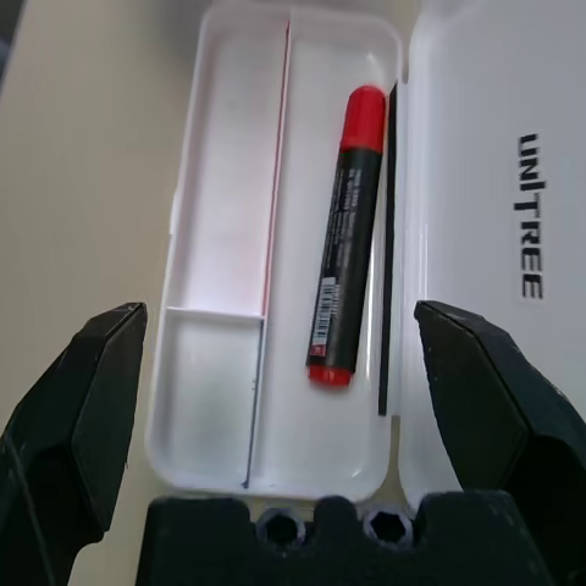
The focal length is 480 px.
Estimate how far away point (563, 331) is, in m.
0.129
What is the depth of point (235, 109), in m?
0.216
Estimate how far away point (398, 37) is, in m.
0.222
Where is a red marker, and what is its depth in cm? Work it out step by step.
Position in the image: (346, 244)
Endpoints: (328, 385), (366, 85)
Apparent size = sqrt((366 - 328)^2 + (385 - 85)^2) = 302 px
Actual size: about 12.6 cm
Depth = focal length * actual size / apparent size = 480 * 12.6 / 302 = 20.0 cm
